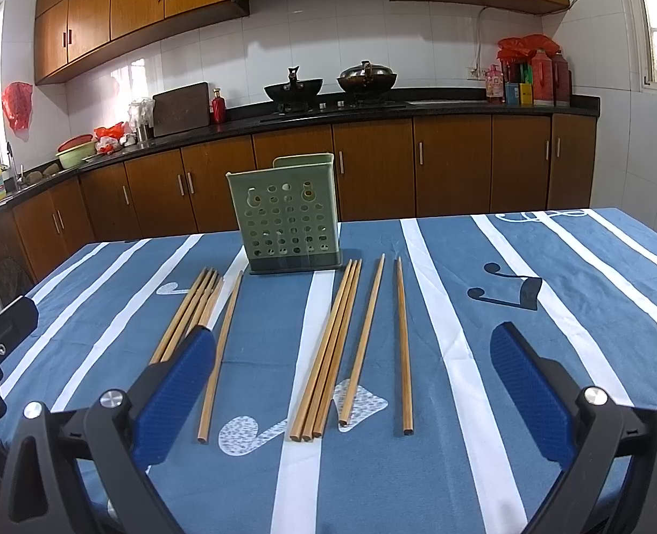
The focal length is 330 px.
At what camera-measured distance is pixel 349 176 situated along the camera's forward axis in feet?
4.959

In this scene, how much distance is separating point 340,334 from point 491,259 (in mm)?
240

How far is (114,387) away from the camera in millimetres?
268

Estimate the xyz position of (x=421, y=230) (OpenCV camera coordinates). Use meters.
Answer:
(0.149, -0.059, 0.518)

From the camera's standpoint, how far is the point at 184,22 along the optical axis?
1.413m

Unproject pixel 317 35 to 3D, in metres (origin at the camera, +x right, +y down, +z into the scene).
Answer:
(-0.091, -1.376, 1.636)

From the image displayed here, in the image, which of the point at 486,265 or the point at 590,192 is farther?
the point at 590,192

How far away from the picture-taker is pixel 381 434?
0.218 m

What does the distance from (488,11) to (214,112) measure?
6.250 feet

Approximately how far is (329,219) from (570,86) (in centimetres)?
204.3

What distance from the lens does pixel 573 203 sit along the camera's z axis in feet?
5.047

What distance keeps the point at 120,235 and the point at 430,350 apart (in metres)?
1.919

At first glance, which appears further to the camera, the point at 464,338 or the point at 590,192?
the point at 590,192

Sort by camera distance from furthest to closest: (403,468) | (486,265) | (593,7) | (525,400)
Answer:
(593,7) > (486,265) > (403,468) > (525,400)

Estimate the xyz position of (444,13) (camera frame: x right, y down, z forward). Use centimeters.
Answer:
(70.4, -157.8, 152.4)

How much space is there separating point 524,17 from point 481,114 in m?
1.122

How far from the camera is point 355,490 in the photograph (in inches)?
7.11

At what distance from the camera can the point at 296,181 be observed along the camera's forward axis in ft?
1.246

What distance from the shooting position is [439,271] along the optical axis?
403 millimetres

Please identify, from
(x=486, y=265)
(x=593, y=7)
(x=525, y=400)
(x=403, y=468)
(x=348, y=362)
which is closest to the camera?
(x=525, y=400)

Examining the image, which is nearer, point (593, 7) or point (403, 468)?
point (403, 468)

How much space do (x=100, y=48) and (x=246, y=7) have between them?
965 mm

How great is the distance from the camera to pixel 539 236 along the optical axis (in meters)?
0.449
